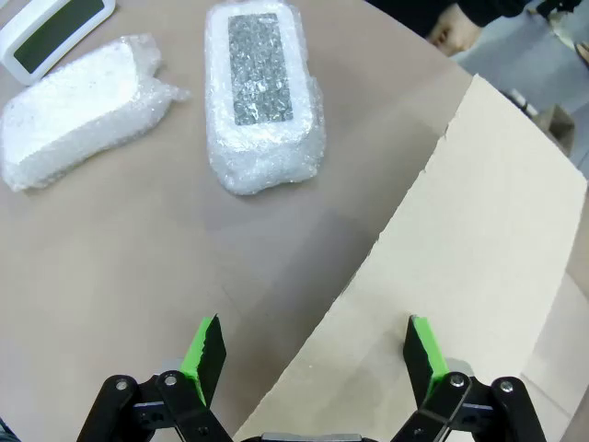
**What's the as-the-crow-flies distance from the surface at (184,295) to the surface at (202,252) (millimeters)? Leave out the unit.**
36

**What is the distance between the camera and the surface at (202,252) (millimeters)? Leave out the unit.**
250

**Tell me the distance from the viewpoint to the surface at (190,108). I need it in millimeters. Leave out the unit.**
270

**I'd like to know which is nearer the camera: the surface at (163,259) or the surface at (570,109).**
surface at (163,259)

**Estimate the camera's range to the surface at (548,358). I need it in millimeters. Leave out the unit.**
259

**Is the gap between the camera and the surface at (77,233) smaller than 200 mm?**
nope

